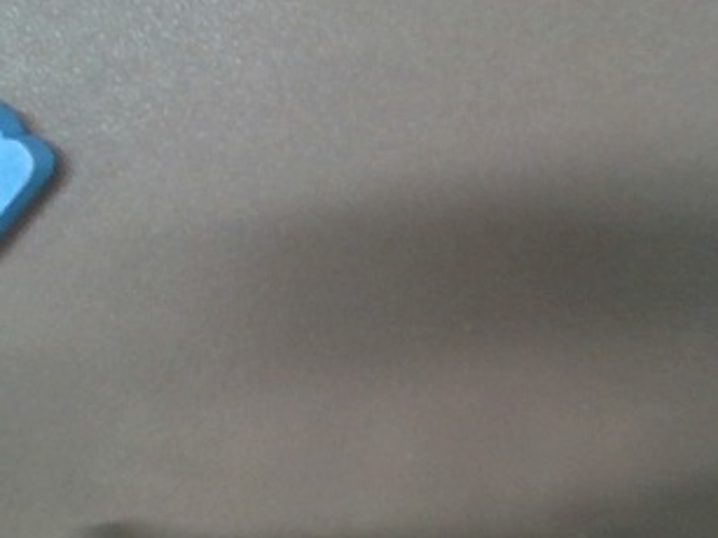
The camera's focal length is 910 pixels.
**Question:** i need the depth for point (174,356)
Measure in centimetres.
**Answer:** Roughly 15.9 centimetres from the viewpoint.

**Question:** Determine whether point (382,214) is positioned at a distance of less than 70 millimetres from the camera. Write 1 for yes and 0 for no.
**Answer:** 0

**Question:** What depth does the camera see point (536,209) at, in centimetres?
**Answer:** Roughly 15.2 centimetres from the viewpoint.

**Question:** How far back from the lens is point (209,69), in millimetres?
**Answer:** Approximately 152 millimetres.

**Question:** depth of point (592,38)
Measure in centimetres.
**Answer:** Depth: 14.7 centimetres.

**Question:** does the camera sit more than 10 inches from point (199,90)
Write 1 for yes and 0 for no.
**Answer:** 0

